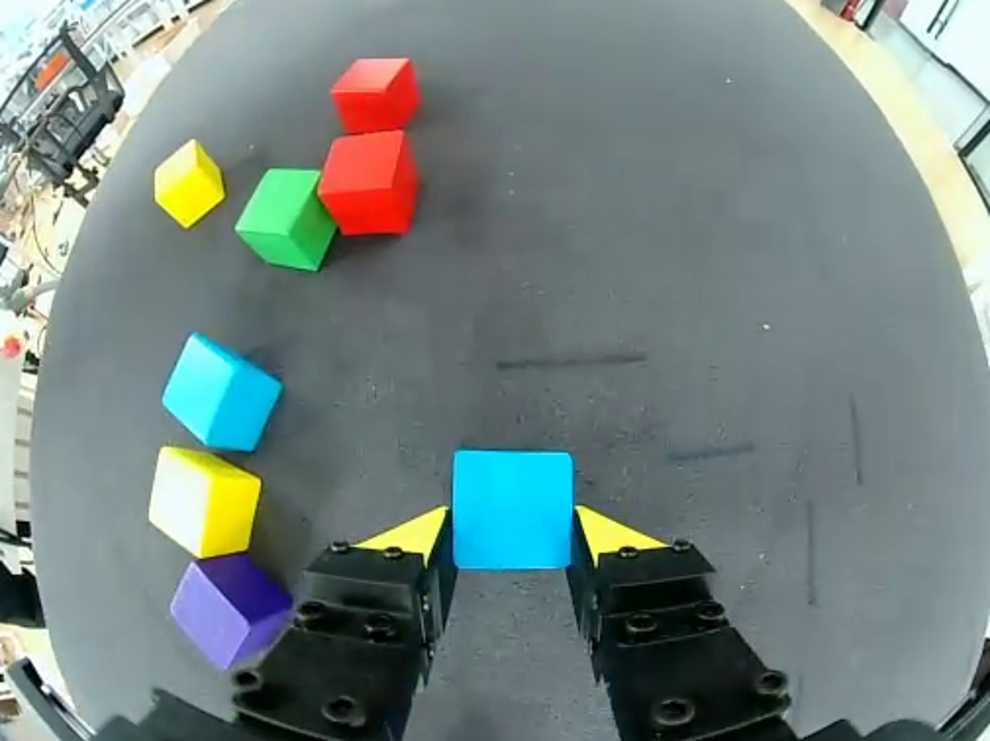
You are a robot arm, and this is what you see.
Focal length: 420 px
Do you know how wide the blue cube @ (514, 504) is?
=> 1.2 inches
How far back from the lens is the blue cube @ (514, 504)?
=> 3.8 inches
